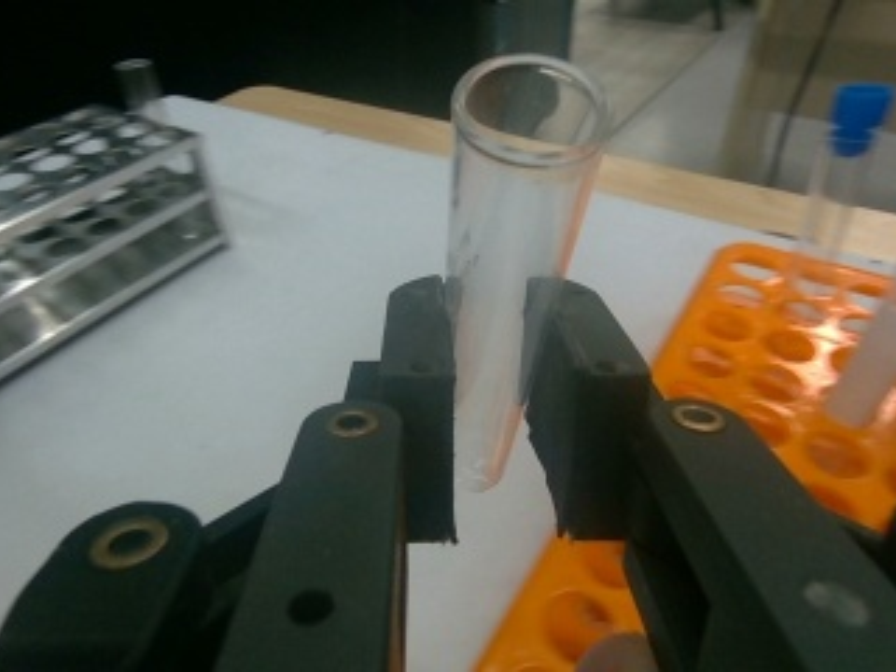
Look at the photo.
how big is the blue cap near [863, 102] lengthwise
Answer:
21 mm, roughly.
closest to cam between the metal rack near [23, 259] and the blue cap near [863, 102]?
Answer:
Pretty sure it's the blue cap.
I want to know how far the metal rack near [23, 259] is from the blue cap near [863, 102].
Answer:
I'd say 355 mm.
